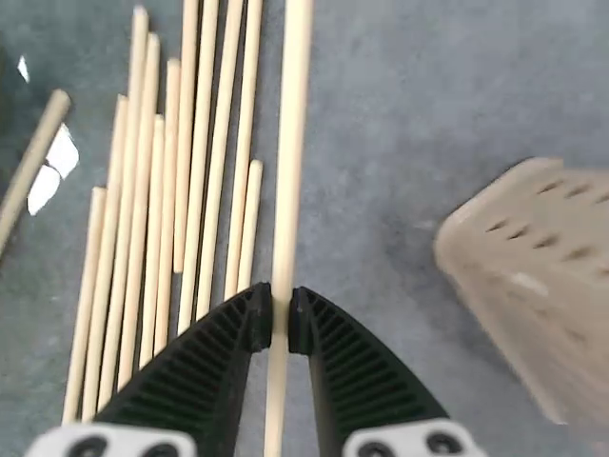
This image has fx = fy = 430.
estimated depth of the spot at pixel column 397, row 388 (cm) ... 9.0
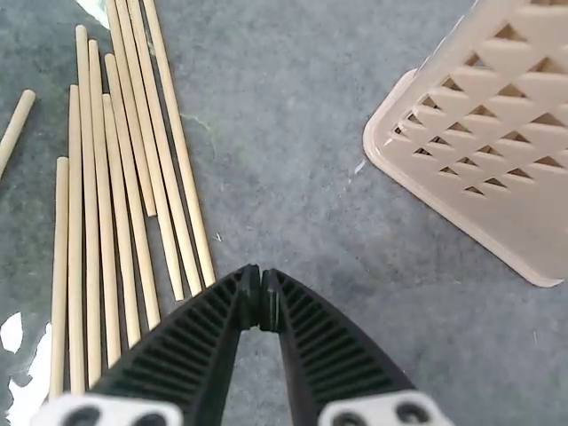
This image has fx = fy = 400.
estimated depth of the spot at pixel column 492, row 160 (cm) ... 17.0
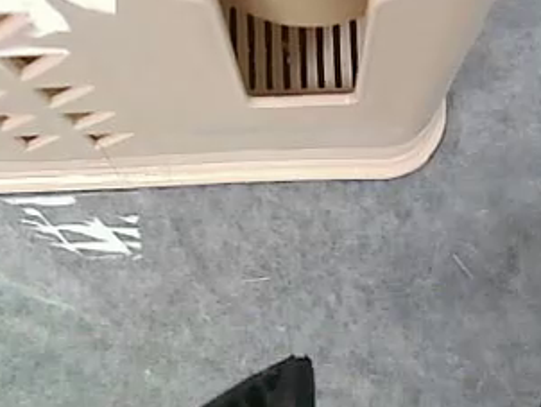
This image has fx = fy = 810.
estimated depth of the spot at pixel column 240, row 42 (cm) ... 15.5
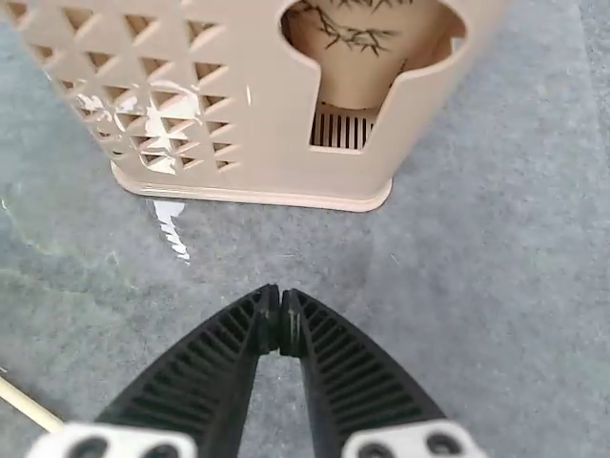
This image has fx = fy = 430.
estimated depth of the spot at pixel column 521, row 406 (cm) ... 20.4
